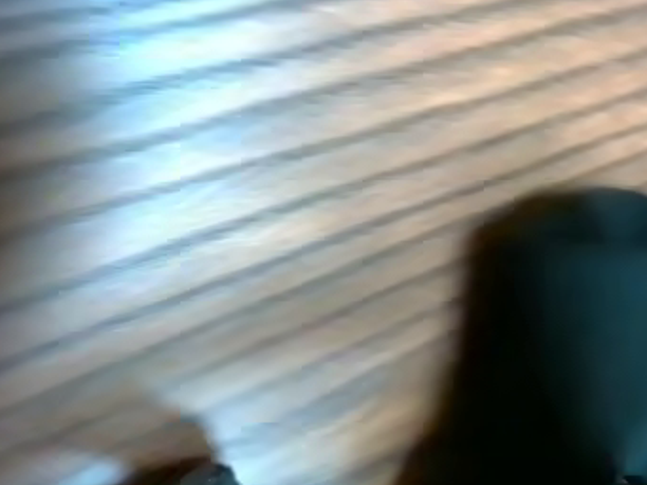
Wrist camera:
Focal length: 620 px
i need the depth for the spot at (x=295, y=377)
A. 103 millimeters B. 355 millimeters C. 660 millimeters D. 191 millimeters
A
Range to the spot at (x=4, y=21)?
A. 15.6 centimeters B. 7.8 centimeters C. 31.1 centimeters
B
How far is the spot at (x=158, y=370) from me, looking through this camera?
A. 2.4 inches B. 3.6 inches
B
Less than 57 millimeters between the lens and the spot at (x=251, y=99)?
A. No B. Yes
A
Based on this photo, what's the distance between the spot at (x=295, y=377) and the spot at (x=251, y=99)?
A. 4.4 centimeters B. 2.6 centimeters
A
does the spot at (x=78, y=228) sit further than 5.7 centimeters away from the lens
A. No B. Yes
B
